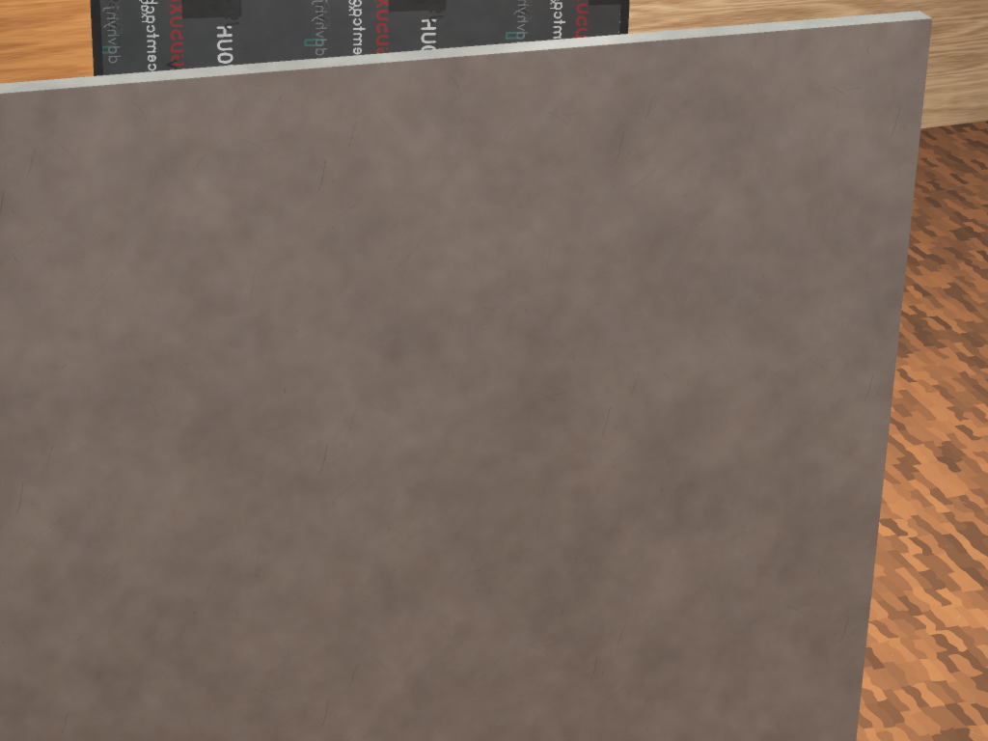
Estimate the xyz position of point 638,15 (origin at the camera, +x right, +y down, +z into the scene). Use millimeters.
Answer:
(326, -801, 5490)

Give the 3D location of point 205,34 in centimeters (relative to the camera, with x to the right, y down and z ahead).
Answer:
(-27.8, -32.4, 233.9)

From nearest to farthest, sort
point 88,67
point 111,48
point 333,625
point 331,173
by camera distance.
point 331,173, point 333,625, point 111,48, point 88,67

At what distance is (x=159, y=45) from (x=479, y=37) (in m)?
0.312

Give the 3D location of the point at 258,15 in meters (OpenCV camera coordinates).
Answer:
(-0.227, -0.342, 2.342)

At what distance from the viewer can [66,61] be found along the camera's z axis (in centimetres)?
436.3

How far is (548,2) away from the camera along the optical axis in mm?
2391

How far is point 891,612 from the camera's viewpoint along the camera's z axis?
3.844 m

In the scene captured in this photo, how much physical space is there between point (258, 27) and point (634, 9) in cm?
321.6

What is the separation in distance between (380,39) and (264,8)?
0.118 metres

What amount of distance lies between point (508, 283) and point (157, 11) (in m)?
0.695

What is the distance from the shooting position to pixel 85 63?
4.378 m

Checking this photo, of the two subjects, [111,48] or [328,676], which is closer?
[328,676]

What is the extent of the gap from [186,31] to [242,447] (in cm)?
69.5

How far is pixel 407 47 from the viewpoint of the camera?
93.85 inches

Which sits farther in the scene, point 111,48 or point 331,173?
point 111,48

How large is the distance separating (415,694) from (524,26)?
776 mm

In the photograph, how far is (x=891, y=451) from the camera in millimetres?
4350

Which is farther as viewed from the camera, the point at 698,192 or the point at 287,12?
the point at 287,12

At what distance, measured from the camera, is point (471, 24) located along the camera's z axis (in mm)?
2386

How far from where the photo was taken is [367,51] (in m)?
2.378

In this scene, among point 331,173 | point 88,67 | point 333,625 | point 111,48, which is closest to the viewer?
point 331,173

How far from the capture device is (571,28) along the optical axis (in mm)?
2407
